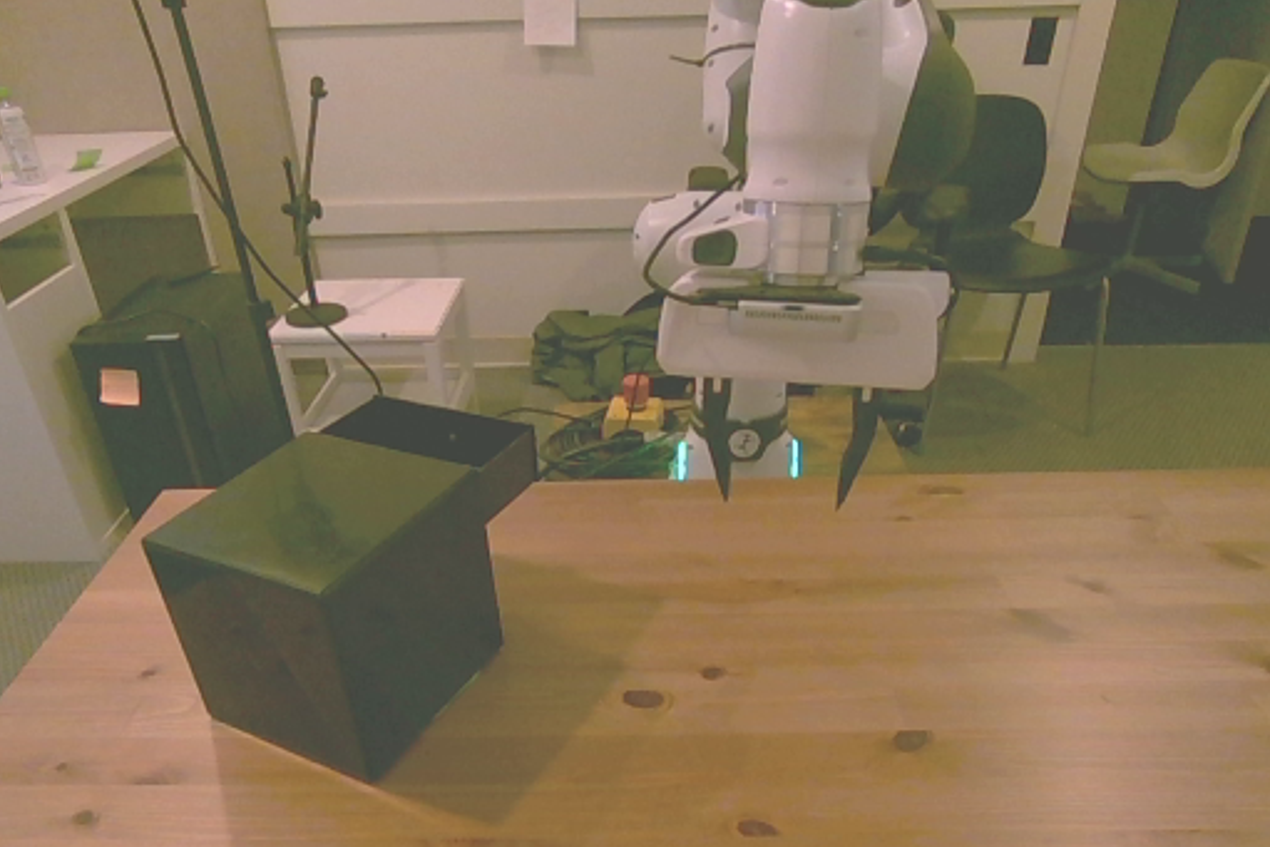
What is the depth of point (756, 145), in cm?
63.8
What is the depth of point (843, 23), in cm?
58.8
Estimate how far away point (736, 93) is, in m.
0.668
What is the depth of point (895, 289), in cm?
65.5
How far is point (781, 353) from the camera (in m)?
0.692
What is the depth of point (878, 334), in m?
0.669
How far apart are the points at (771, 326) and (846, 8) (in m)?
0.198
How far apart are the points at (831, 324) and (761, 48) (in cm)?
18.1
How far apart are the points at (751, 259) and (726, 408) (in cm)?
11.5
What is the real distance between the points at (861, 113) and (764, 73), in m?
0.066
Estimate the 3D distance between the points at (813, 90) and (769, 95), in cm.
3.0
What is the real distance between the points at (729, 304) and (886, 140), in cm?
15.8
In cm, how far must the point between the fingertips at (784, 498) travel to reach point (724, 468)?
5.3
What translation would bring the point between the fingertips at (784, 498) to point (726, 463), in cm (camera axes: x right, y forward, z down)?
-4.5, -1.0, -2.6
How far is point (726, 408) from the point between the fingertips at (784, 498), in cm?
8.5
